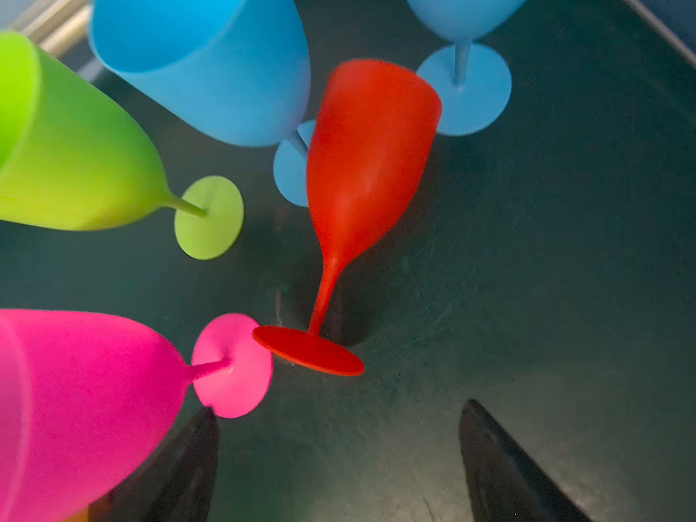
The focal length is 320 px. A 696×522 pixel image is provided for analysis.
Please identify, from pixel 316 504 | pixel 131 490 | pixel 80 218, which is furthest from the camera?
pixel 316 504

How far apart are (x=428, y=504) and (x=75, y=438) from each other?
0.20 metres

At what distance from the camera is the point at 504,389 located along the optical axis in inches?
8.58

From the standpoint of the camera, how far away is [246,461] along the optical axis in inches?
9.93

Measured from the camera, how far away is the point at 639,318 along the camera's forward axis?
8.11 inches

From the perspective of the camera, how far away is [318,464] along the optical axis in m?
0.24

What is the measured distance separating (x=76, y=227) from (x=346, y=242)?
6.04 inches

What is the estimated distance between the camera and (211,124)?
14.7 centimetres

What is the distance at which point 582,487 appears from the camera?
0.20m

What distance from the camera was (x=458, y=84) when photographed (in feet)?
0.80

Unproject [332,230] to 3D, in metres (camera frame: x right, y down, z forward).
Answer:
(-0.010, -0.019, 0.197)

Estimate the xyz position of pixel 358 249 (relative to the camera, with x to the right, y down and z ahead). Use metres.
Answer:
(0.006, -0.008, 0.206)

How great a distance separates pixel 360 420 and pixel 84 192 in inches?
8.40

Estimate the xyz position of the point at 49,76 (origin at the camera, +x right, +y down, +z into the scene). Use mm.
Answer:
(-133, -76, 131)

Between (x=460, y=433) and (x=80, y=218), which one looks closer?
(x=460, y=433)

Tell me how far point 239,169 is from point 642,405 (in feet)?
1.07

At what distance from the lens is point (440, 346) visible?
230 millimetres

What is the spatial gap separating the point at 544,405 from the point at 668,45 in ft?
0.79

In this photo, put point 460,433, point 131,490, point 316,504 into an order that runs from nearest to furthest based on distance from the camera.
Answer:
1. point 131,490
2. point 460,433
3. point 316,504

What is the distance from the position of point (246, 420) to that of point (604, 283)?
264 mm

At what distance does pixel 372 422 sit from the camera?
0.769 ft

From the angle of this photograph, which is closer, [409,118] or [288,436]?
[409,118]

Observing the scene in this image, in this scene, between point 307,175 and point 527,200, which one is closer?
point 307,175
